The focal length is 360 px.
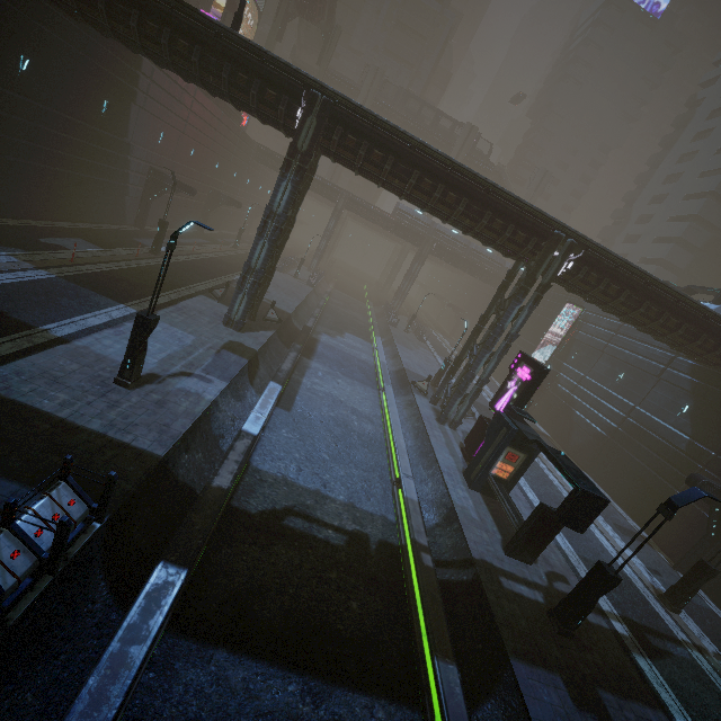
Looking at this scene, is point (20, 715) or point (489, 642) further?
point (489, 642)

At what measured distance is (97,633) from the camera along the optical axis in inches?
258

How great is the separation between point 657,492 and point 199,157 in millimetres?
45449

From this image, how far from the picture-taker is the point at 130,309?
1623 cm

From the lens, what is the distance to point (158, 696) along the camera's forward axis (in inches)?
247

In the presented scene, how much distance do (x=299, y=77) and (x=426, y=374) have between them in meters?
21.9

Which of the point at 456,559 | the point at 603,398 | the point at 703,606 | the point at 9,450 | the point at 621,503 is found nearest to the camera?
the point at 9,450

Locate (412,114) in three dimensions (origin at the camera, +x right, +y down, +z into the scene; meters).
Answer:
(8.30, -39.01, 57.12)

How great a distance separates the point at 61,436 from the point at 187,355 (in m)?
6.57

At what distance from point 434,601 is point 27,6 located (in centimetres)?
2777

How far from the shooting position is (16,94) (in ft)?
54.5

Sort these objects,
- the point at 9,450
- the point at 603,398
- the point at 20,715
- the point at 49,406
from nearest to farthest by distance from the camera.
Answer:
1. the point at 20,715
2. the point at 9,450
3. the point at 49,406
4. the point at 603,398

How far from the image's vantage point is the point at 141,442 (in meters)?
9.70

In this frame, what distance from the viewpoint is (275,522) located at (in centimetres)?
1083

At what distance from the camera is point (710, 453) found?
19891mm

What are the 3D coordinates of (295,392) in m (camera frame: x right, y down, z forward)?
(-3.41, 1.69, 18.98)

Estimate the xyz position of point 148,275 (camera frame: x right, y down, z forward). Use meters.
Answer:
(-12.40, -4.97, 21.05)

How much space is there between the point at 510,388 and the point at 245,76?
18.7 metres

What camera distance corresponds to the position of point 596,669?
10016 millimetres

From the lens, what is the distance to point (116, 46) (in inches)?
805

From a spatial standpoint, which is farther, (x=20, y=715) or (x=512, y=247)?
(x=512, y=247)

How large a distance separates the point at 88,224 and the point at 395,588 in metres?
28.6

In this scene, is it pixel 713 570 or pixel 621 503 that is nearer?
pixel 713 570
